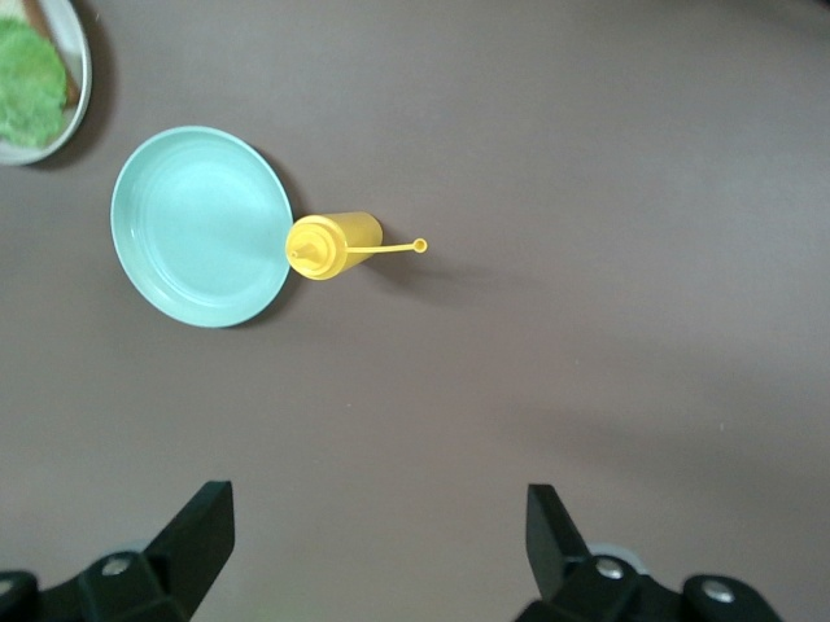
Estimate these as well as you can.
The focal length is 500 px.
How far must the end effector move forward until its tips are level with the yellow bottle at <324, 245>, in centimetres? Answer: 20.5
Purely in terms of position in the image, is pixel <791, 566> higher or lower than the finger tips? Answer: lower
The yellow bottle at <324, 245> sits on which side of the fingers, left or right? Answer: left
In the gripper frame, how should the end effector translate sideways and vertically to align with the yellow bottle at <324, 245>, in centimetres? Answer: left by 5.4 and up by 8.5
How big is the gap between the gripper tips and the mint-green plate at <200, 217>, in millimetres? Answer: 448
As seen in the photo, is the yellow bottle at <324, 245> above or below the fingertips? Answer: above
